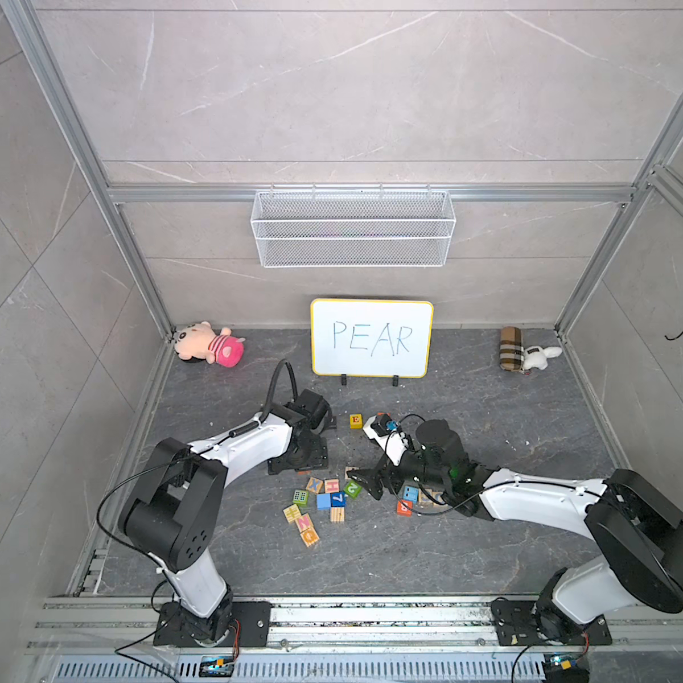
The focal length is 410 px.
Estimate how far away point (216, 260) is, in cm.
109.0
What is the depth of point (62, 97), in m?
0.778
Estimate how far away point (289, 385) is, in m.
0.862
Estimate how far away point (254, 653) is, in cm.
72.6
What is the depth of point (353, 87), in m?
0.786
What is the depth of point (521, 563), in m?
0.823
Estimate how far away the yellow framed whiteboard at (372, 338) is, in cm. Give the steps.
Physical span ≈ 20.4 cm
Edge pixels: (372, 298), (372, 377)
Span in the image = 377 - 298 = 79 px
Depth = focal length * physical span / span in the image = 410 * 20.4 / 79 = 105.9 cm
